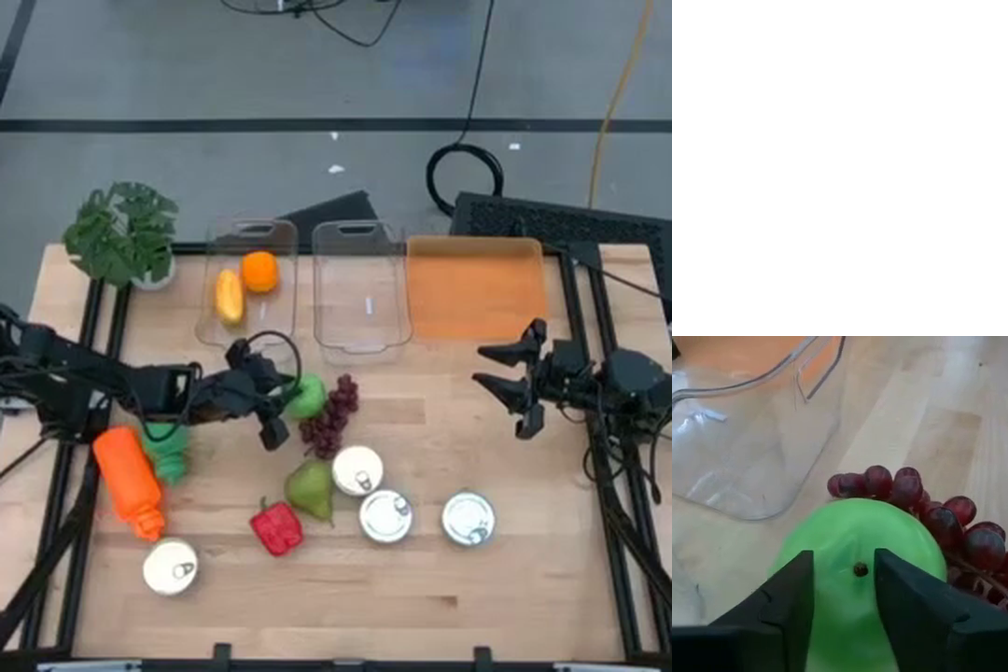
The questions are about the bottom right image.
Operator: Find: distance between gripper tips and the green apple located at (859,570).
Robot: Looks like 0.007 m.
